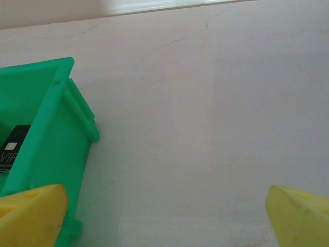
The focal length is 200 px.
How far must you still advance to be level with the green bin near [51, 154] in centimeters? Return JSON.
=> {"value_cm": 4.6}
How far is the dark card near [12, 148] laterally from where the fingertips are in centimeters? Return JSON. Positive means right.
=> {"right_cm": -15.8}
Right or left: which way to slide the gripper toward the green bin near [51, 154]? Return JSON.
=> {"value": "left"}
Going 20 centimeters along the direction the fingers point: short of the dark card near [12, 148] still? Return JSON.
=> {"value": false}
